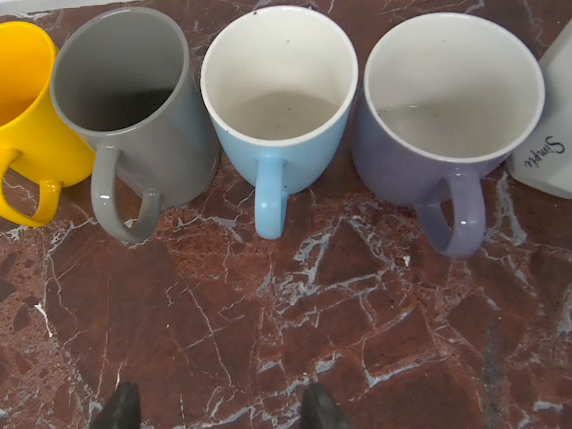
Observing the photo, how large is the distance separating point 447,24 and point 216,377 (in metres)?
0.244

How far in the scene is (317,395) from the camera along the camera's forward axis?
91mm

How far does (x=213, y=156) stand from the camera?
28.0cm

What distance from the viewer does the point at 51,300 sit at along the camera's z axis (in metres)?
0.274

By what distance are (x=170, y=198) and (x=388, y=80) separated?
0.165 meters

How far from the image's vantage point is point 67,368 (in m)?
0.262

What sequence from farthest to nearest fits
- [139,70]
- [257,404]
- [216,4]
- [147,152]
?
[216,4] > [257,404] > [139,70] > [147,152]

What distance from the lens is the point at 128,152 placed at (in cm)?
20.2

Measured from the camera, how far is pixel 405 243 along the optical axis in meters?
0.287

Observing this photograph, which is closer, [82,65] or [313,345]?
[82,65]

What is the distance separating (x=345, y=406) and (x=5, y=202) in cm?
24.0

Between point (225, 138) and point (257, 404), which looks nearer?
point (225, 138)

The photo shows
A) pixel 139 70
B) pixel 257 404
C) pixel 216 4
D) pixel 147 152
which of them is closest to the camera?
pixel 147 152

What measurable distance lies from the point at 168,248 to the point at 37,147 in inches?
4.43

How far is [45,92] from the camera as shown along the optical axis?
0.693 feet

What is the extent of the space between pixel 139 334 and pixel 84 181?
126 mm

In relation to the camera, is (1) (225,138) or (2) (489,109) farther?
(2) (489,109)

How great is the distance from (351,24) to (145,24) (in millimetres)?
192

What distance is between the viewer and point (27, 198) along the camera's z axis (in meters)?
0.297

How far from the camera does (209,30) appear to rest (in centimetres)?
34.1

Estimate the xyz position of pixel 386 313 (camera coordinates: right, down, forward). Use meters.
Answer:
(0.060, 0.058, 0.274)

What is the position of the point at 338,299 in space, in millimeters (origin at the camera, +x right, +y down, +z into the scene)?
(31, 51, 277)

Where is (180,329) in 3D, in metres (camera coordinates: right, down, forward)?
(-0.075, 0.073, 0.270)
